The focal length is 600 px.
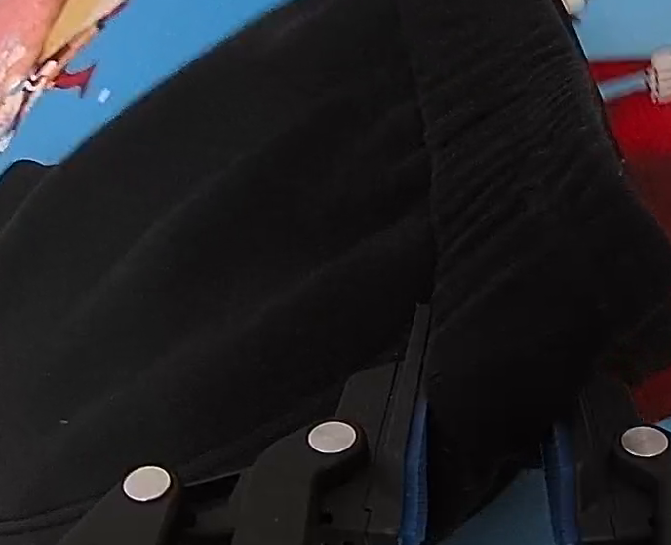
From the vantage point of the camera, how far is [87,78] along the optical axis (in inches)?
18.80

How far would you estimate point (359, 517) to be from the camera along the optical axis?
76 mm

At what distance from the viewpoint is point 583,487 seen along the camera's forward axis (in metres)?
0.075

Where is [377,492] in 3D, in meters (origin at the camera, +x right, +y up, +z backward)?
(0.005, -0.030, -0.079)

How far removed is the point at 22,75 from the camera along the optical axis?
0.723 meters

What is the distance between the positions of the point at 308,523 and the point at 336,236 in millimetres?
122

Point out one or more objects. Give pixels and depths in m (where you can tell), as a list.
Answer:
- pants (245, 213): 0.205 m
- ribbed waistband (530, 114)

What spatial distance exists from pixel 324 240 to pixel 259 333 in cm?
3.5

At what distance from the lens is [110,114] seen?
0.405 meters

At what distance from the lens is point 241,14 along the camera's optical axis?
357mm

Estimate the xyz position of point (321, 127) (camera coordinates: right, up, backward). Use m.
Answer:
(-0.006, 0.049, -0.202)

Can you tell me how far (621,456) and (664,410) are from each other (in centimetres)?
7.2

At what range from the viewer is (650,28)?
7.04 inches

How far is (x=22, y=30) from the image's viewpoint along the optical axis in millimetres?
751

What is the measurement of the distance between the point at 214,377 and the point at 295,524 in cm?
12.1
